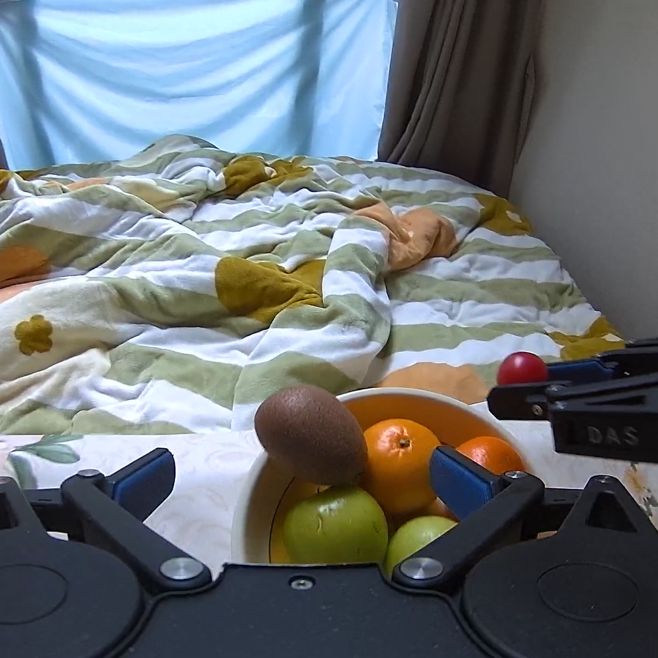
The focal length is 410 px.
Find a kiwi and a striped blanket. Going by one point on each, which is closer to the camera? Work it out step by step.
Kiwi: at (303, 427), depth: about 19.9 cm
Striped blanket: at (155, 291), depth: about 58.7 cm
Compare the depths: 19.9 < 58.7
Answer: kiwi
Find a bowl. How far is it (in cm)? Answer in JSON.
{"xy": [270, 491], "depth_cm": 21.9}
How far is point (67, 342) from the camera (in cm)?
53.3
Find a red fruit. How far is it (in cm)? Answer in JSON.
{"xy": [521, 368], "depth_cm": 19.4}
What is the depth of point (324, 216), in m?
0.793
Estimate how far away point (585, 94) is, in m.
0.697
